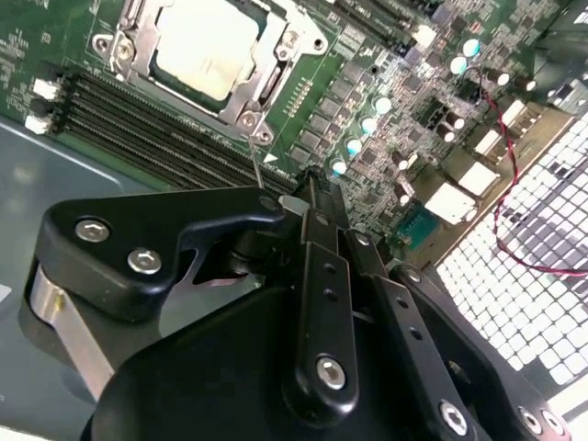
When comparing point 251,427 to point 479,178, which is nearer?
point 251,427

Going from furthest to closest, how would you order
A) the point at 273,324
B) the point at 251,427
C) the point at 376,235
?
the point at 376,235 > the point at 273,324 > the point at 251,427

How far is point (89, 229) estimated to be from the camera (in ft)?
0.24

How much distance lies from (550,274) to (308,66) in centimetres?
14.6

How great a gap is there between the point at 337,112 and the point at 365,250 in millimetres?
105

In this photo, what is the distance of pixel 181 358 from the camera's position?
62 mm

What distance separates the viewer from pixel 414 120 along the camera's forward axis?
20.4 cm

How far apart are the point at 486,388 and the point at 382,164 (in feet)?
0.49

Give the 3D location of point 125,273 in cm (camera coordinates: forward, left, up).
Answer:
(6.9, 3.2, -1.1)

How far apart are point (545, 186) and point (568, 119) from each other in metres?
0.03

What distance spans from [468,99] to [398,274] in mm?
119

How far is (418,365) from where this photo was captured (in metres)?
0.07

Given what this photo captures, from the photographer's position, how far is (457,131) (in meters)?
0.21

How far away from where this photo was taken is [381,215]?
0.763ft

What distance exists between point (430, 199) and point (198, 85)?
13.6 cm

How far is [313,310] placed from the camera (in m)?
0.08

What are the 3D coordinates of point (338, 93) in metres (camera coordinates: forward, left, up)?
(0.190, -0.024, 0.065)

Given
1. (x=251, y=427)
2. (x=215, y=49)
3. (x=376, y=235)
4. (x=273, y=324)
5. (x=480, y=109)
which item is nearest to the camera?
(x=251, y=427)

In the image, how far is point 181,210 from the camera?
9.3 centimetres

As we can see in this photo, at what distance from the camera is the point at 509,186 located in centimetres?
18.5

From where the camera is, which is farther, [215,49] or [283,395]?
[215,49]

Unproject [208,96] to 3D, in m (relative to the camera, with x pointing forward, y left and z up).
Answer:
(0.192, 0.045, 0.064)

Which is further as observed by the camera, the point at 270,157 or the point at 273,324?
the point at 270,157
